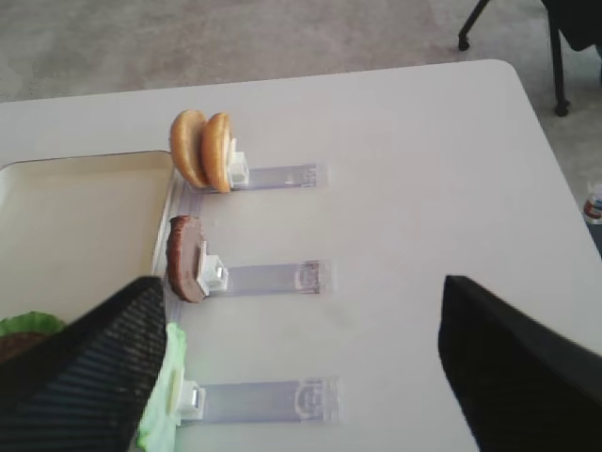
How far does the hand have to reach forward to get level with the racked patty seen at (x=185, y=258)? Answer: Looks like 285 mm.
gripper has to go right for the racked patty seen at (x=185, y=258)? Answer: no
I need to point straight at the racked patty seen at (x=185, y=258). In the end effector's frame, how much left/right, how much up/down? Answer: Move 110 mm left and 135 mm down.
